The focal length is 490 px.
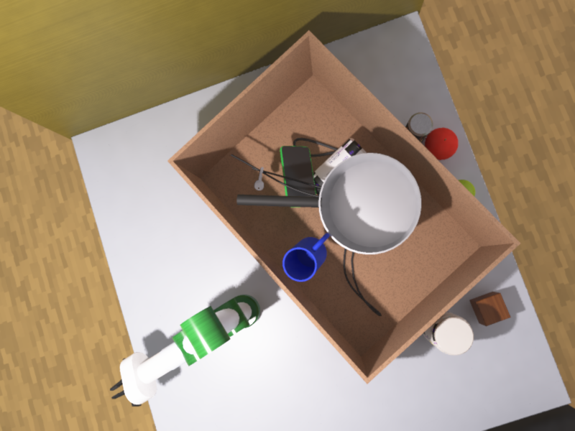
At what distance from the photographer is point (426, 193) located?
118.8 cm

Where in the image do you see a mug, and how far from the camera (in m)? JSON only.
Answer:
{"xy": [302, 261], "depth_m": 1.051}

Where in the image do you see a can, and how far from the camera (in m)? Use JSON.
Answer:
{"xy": [420, 126], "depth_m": 1.074}

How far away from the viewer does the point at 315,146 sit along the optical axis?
4.013ft

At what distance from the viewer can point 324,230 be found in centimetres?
120.2

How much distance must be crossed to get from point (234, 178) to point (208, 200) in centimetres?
22.8

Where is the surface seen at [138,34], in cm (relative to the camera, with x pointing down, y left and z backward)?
(-34.4, 28.3, -94.1)

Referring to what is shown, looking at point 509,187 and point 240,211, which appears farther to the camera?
point 509,187

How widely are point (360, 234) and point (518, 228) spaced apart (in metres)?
0.971

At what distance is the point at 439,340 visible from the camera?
3.312 feet

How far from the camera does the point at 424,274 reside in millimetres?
1171

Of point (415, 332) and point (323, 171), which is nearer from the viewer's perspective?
point (415, 332)

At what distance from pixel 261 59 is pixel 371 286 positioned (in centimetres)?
61.4

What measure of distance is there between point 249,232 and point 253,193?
0.097 meters

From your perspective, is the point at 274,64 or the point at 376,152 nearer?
the point at 274,64

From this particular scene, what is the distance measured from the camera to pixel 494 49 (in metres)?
1.856

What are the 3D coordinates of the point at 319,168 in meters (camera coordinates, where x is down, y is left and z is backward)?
(-0.111, -0.075, -1.163)

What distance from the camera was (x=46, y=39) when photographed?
0.864 meters

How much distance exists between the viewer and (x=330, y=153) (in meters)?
1.212

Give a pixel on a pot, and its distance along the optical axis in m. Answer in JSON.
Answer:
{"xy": [361, 203], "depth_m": 1.088}
